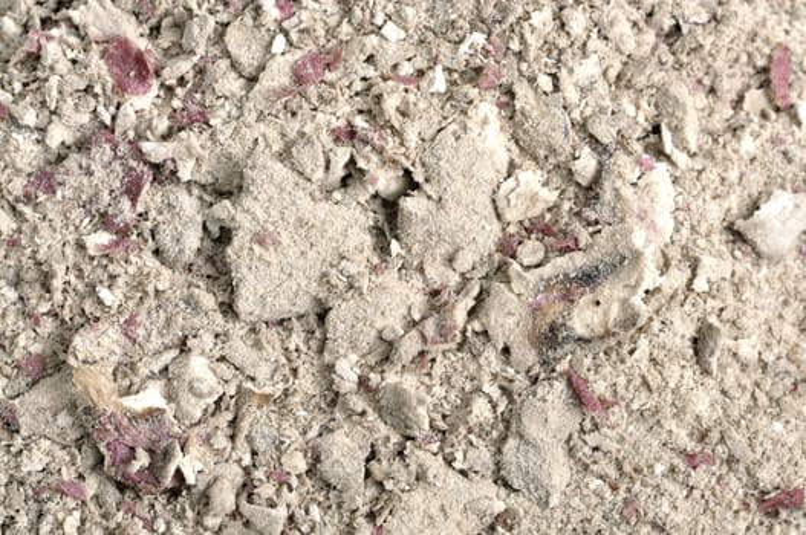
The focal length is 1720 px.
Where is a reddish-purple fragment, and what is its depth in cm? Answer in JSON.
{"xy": [130, 440], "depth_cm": 17.2}
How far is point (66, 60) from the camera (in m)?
0.18
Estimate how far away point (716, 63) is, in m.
0.19
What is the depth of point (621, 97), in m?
0.18
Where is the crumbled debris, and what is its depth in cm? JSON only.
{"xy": [540, 444], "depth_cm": 17.5}
